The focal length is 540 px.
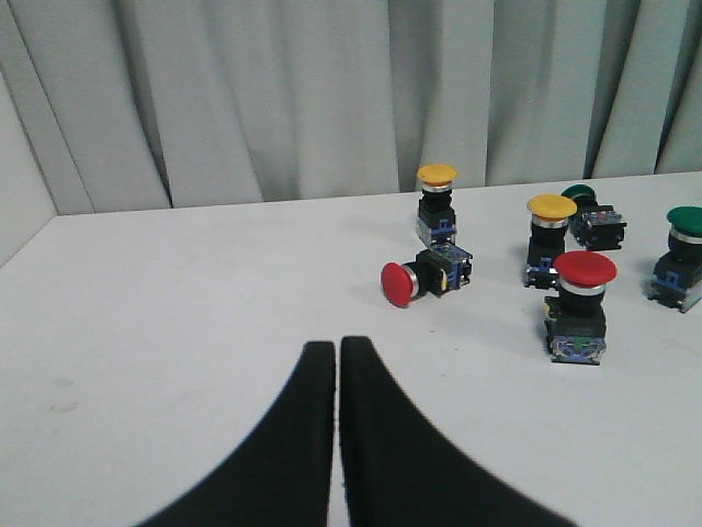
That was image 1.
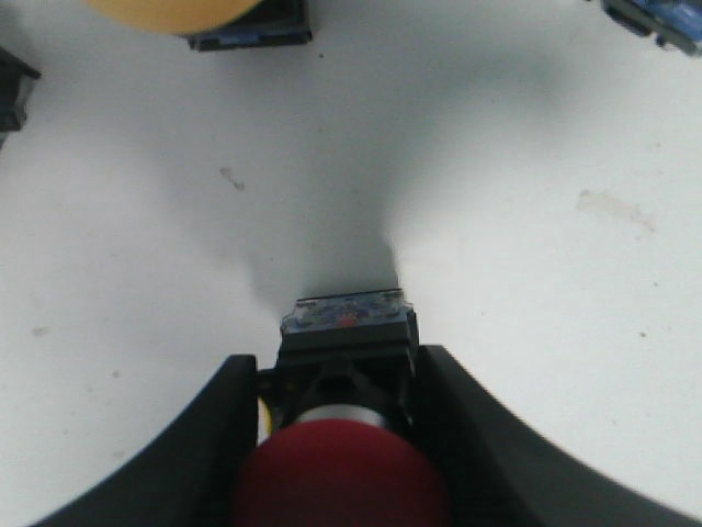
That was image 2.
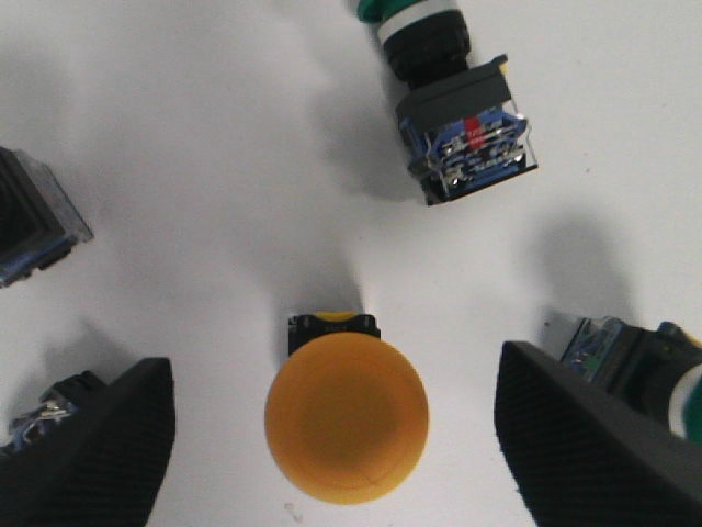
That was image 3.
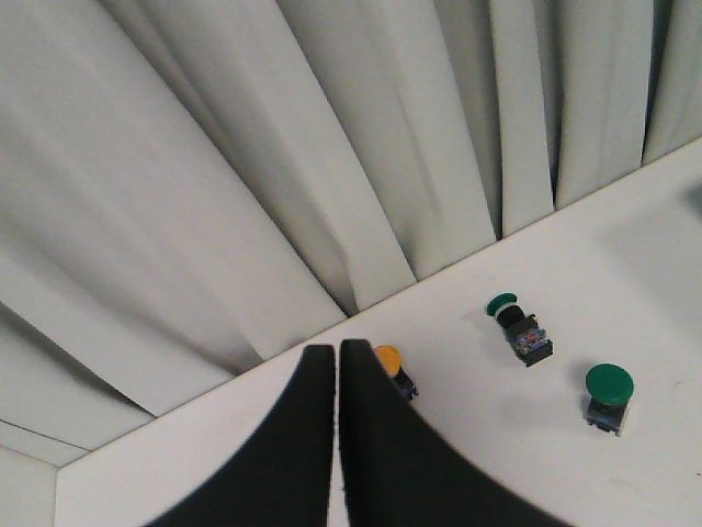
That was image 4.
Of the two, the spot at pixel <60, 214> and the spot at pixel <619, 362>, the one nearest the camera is the spot at pixel <60, 214>.
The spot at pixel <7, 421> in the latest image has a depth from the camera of 61.7 centimetres.
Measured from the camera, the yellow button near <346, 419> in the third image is 12.8 centimetres away.
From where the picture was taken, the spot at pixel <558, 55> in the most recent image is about 54.7 centimetres away.
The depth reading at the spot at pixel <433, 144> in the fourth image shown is 54.2 centimetres.
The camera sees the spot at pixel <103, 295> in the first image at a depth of 51.9 centimetres.
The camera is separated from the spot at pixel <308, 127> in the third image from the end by 15.8 centimetres.
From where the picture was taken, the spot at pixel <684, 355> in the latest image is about 54.3 centimetres away.
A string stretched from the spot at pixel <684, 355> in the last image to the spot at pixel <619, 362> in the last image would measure 6.1 centimetres.
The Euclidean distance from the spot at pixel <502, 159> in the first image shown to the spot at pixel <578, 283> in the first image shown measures 33.7 centimetres.
